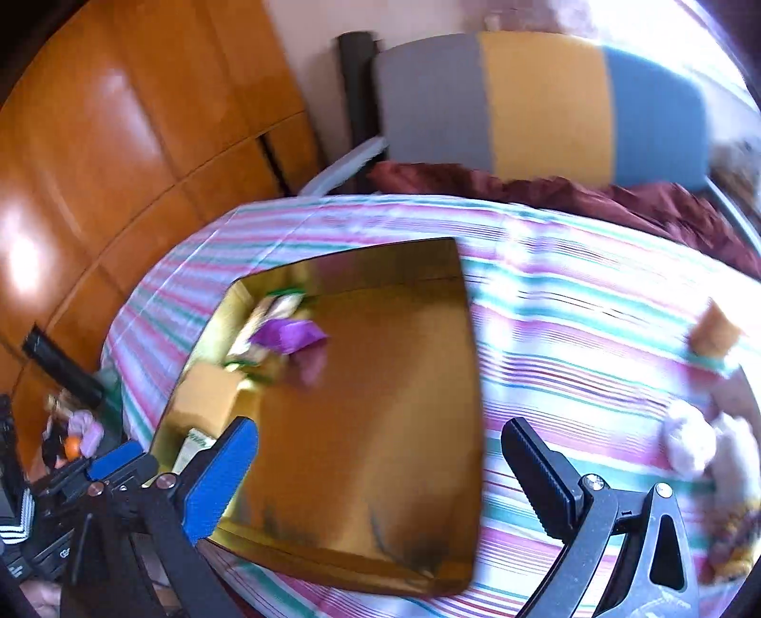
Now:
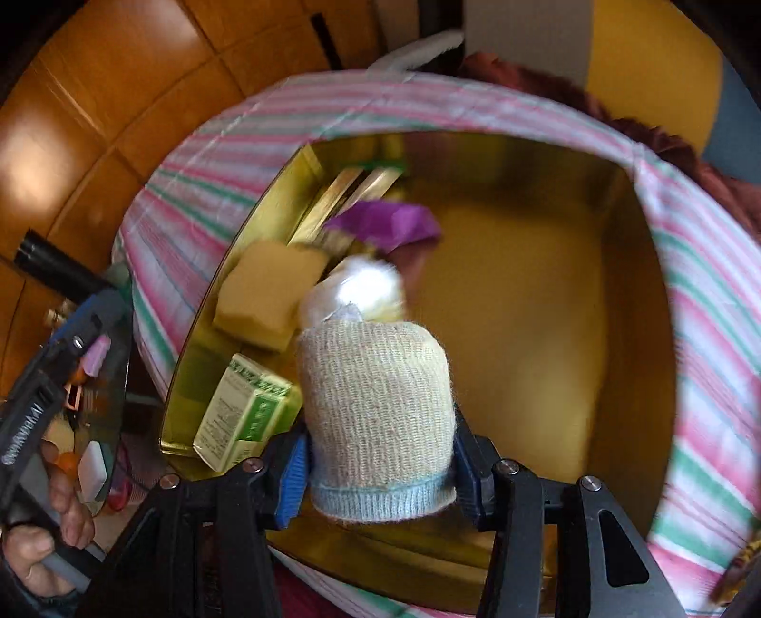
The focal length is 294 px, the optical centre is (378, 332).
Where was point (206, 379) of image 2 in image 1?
[175, 446]
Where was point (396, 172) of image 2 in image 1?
[300, 294]
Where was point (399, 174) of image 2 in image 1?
[303, 294]
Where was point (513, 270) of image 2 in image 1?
[376, 352]
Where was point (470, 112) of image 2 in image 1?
[364, 227]
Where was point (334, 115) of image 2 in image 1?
[268, 243]
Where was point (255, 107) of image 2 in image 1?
[213, 234]
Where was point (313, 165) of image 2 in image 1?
[242, 296]
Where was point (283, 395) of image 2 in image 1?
hidden
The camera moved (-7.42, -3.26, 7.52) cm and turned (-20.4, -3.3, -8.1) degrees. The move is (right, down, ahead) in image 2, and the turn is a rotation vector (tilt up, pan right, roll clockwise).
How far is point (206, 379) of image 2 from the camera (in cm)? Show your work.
In image 1: (175, 446)
Lens distortion: too large to triangulate
Depth: about 17.1 cm
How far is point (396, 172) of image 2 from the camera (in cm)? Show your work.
In image 1: (300, 294)
Lens distortion: too large to triangulate
Depth: about 21.9 cm
